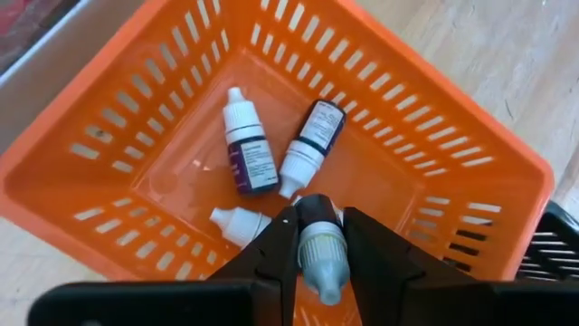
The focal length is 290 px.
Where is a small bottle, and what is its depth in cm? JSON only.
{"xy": [251, 162], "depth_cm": 12.9}
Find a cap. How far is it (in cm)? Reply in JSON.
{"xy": [242, 223], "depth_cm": 12.9}
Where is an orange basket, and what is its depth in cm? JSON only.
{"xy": [118, 179], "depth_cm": 12.2}
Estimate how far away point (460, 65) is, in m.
0.180
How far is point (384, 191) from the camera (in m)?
0.160
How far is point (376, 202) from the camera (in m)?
0.158
